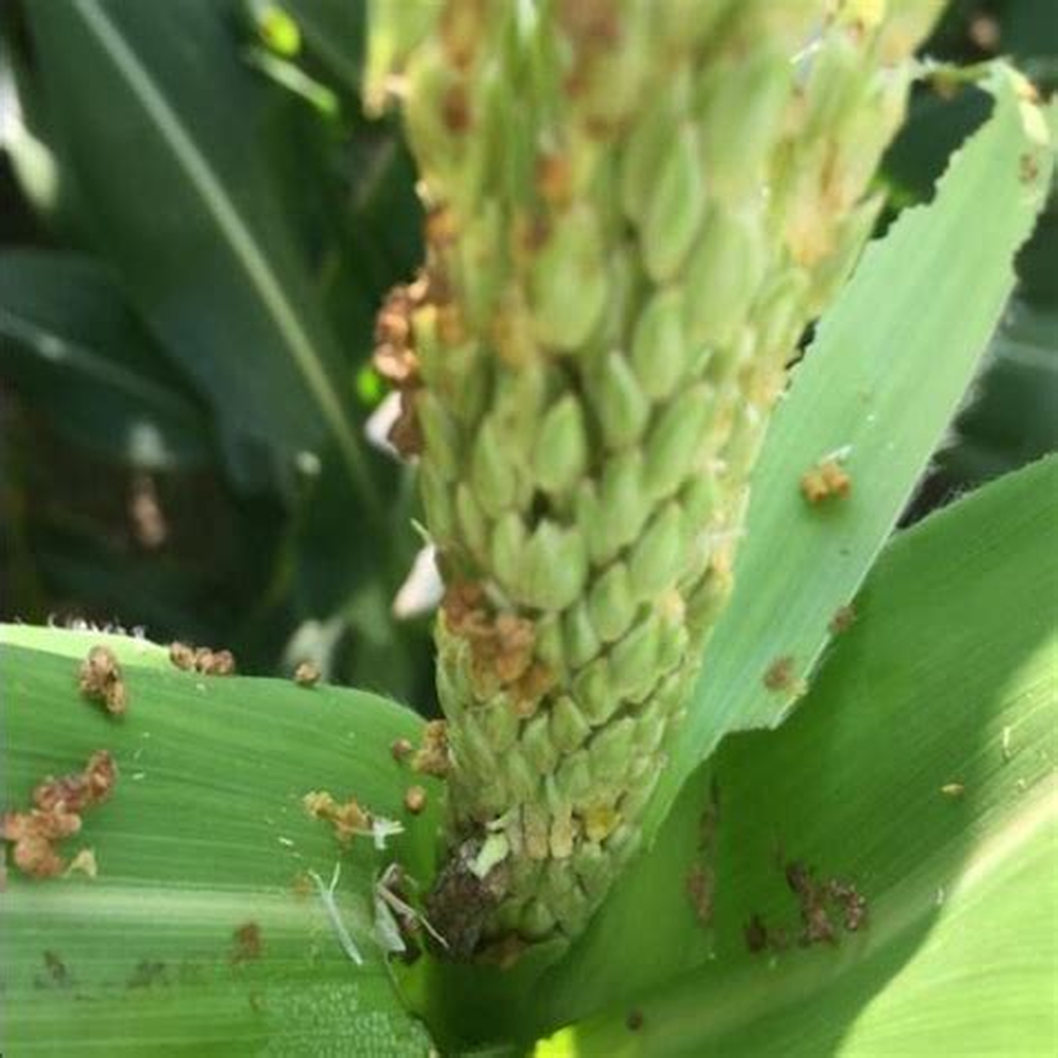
What's the range from the camera to the corn leaf at column 800, row 543? -> 33.8 centimetres
